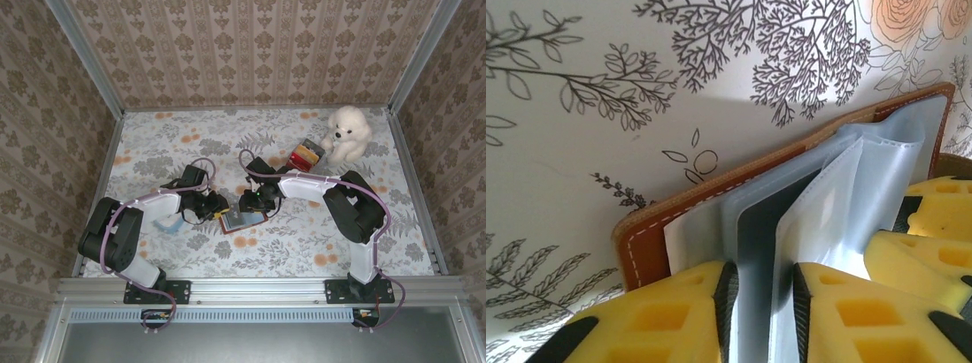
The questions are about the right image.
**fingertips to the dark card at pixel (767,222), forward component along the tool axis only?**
0.4in

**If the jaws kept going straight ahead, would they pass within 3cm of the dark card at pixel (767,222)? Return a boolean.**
true

